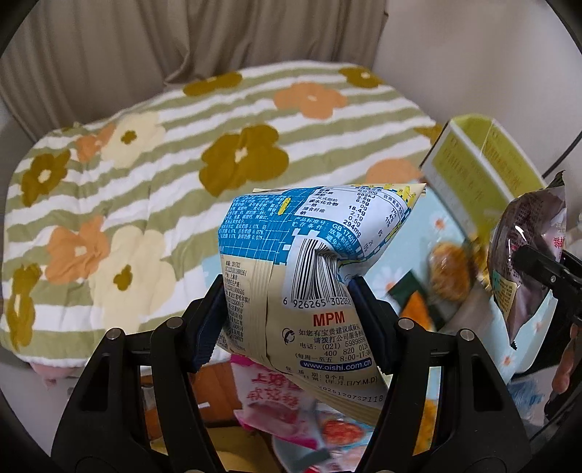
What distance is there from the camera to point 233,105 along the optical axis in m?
0.753

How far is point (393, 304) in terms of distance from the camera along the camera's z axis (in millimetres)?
253

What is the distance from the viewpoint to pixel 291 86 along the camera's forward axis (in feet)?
2.694

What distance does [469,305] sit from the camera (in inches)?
8.72

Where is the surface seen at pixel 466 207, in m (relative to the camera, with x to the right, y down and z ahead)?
(0.286, -0.027, 0.283)

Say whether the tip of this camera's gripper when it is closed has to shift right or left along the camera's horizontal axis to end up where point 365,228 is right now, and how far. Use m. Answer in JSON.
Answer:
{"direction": "right", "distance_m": 0.029}

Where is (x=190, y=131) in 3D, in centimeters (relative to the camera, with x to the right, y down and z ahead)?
(-34.9, -31.7, 67.2)

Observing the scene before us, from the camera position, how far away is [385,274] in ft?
0.903

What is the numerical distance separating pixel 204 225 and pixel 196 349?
0.444 meters

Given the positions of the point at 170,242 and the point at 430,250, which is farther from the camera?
the point at 170,242

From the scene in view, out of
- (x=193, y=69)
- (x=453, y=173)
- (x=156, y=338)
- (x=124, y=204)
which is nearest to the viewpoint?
(x=156, y=338)

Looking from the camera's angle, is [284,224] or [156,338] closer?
[156,338]

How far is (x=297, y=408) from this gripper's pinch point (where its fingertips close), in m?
0.154

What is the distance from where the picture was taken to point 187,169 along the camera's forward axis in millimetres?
575

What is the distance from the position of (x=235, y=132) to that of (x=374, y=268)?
59.9 cm

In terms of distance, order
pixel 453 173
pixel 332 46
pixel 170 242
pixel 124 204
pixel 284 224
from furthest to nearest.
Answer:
pixel 332 46, pixel 124 204, pixel 170 242, pixel 453 173, pixel 284 224

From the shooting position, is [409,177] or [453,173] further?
[409,177]

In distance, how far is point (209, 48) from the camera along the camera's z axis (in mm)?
796

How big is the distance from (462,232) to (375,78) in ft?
3.324

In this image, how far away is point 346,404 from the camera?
72mm

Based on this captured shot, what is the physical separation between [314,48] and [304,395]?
4.983 feet

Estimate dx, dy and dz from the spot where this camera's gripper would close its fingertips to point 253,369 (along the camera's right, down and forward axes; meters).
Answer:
(-0.039, 0.115, 0.063)

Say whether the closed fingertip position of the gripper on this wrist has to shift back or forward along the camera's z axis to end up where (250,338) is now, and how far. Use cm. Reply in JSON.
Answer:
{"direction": "back", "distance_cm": 4.3}

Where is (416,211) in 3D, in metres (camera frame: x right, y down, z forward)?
(0.206, -0.020, 0.330)

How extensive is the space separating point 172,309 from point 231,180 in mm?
346

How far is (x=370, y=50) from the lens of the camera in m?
1.013

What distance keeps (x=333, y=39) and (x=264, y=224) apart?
4.734ft
